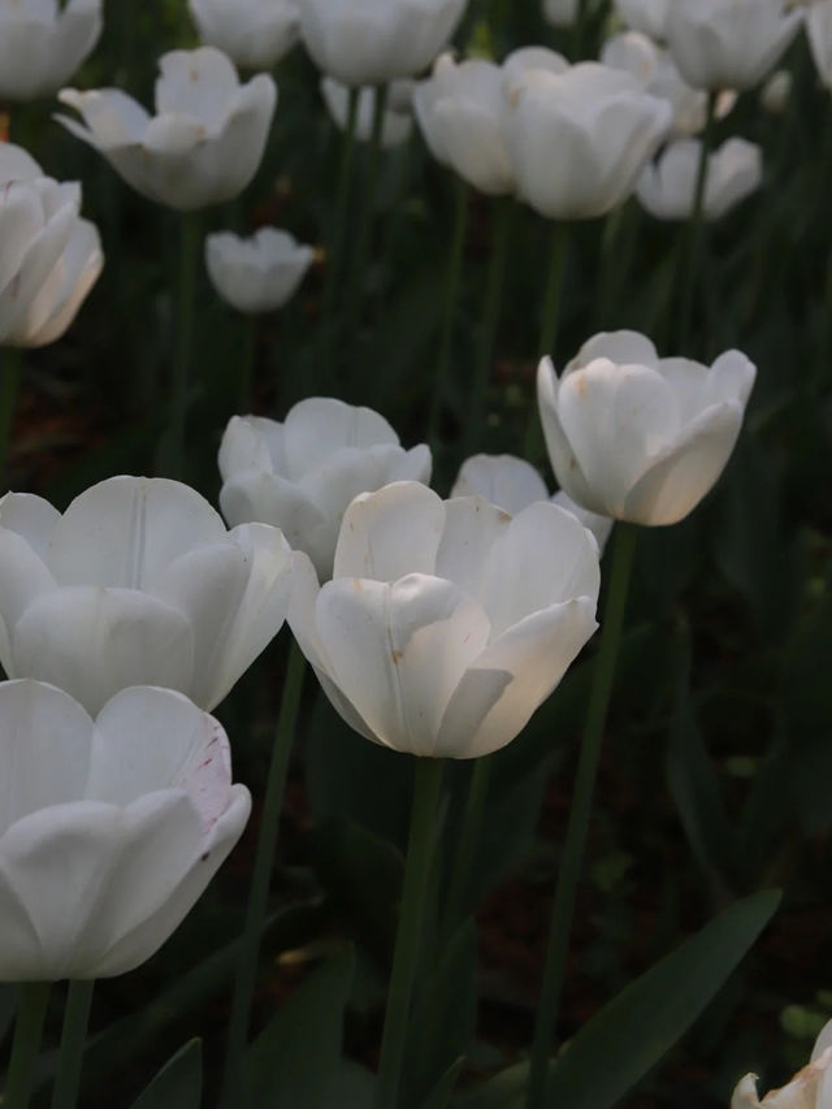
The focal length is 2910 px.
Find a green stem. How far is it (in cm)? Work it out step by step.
Pixel: (338, 221)
Endpoints: (325, 364), (354, 89)
Apparent span = √((354 − 325)² + (364 − 89)²) = 277 px
True span ≈ 13.4 cm
Distance from the camera = focal length × true span / apparent span = 2910 × 13.4 / 277 = 140.8 cm
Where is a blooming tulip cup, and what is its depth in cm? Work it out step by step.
Pixel: (445, 618)
Endpoints: (307, 657), (598, 571)
Apparent span = √((598 − 307)² + (657 − 571)²) = 303 px
True span ≈ 7.4 cm
Distance from the camera = focal length × true span / apparent span = 2910 × 7.4 / 303 = 71.1 cm
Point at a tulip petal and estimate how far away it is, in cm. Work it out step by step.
Pixel: (181, 892)
Endpoints: (103, 977), (250, 795)
Apparent span = √((250 − 103)² + (977 − 795)²) = 234 px
True span ≈ 5.0 cm
Distance from the camera = focal length × true span / apparent span = 2910 × 5.0 / 234 = 62.2 cm
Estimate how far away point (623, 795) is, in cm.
133.8
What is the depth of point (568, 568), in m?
0.732
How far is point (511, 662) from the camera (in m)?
0.691
